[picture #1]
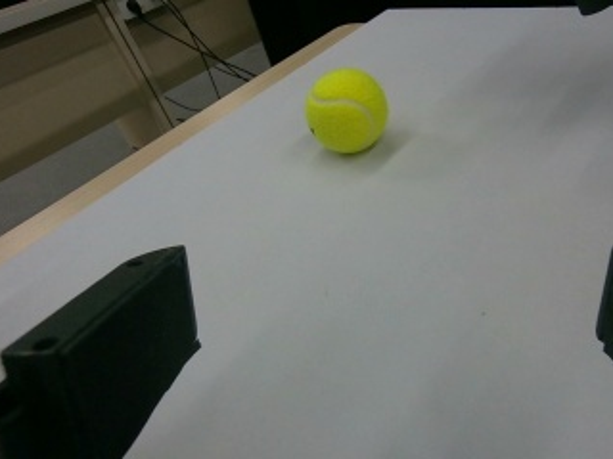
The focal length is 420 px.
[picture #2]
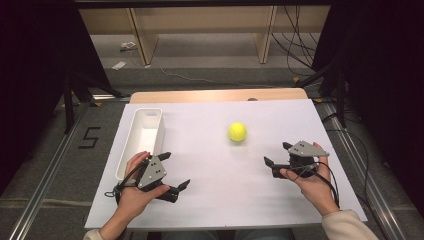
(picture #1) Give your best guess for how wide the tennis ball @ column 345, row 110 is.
About 0.065 m
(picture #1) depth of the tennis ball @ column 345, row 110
About 0.314 m
